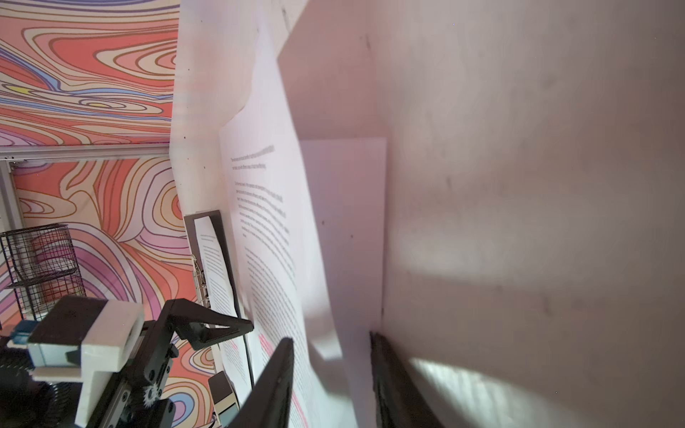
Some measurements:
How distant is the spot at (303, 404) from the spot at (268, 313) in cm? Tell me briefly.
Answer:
About 6.8 cm, straight-line.
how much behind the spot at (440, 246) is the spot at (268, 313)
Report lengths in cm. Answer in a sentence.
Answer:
That's about 13.8 cm.
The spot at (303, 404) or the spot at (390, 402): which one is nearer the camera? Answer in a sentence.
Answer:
The spot at (390, 402) is closest.
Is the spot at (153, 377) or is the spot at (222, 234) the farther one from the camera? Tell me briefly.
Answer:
The spot at (222, 234), by depth.
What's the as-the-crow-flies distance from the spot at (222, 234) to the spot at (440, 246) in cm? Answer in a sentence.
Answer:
That's roughly 28.9 cm.
